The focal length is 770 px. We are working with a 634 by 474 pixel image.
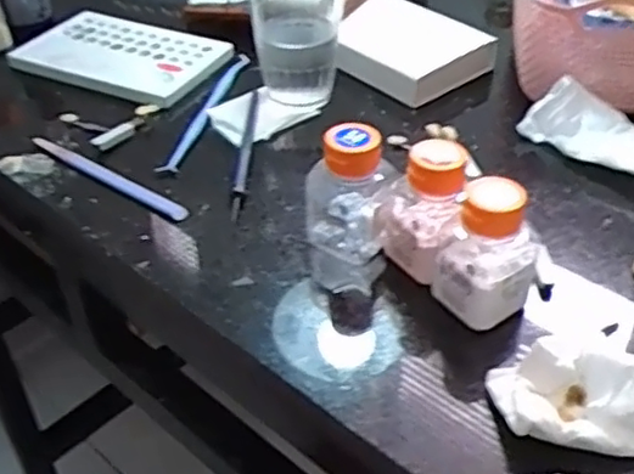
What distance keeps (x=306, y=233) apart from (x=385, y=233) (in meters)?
0.049

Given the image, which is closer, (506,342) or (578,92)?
(506,342)

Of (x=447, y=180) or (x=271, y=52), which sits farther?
(x=271, y=52)

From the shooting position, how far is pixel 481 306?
38.6 centimetres

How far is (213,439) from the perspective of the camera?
513mm

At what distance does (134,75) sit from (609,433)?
443mm

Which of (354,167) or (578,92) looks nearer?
(354,167)

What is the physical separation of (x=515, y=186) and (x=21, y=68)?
0.445 meters

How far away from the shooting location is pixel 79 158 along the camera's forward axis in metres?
0.524

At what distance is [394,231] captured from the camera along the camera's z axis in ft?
1.384

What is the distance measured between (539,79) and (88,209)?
326mm

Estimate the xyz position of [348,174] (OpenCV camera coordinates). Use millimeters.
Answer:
(17, -33, 405)

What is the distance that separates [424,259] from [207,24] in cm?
36.6

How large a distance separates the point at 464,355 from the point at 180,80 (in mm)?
320

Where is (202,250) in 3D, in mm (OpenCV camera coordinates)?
(-67, 8, 455)

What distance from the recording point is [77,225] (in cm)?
47.0

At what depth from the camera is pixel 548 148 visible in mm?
525

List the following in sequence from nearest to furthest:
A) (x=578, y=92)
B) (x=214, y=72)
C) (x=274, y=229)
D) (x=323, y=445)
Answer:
(x=323, y=445) < (x=274, y=229) < (x=578, y=92) < (x=214, y=72)

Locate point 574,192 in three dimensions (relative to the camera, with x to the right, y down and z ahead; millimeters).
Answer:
(164, -28, 486)

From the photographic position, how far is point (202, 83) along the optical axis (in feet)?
1.957

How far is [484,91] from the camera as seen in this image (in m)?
0.602

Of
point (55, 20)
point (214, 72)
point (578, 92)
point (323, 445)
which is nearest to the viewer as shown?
point (323, 445)

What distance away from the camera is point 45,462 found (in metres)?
1.082
